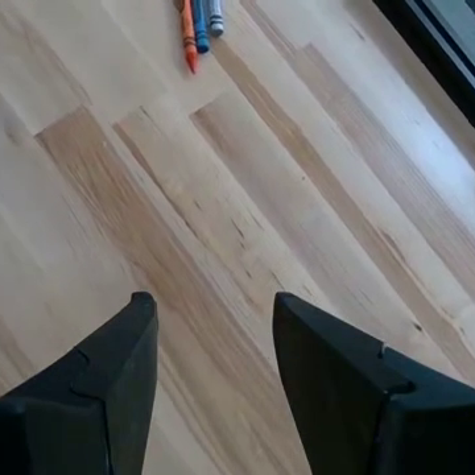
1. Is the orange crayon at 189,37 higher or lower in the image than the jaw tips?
In the image, the orange crayon at 189,37 appears higher than the jaw tips.
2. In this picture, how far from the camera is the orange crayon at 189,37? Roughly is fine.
That's 29 cm.
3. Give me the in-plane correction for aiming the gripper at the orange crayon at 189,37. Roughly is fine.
Translate 1 cm to the left and 8 cm up.
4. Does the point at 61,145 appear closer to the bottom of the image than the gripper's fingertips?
No.
